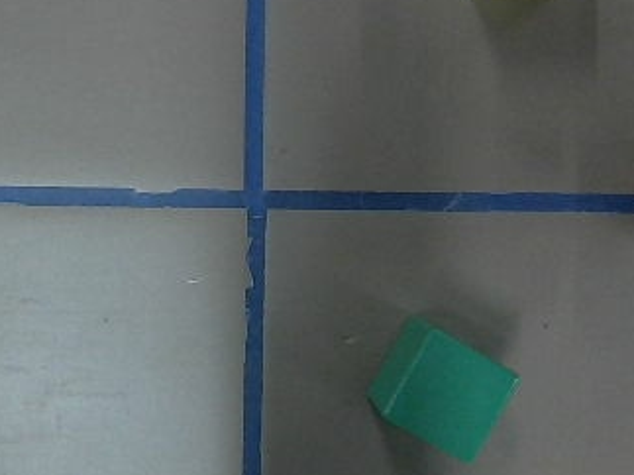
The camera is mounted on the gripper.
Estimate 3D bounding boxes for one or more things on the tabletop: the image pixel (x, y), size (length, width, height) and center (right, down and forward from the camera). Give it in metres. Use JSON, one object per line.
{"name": "green cube", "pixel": [430, 385], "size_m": [0.054, 0.048, 0.052], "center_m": [0.057, 0.072, 0.464]}

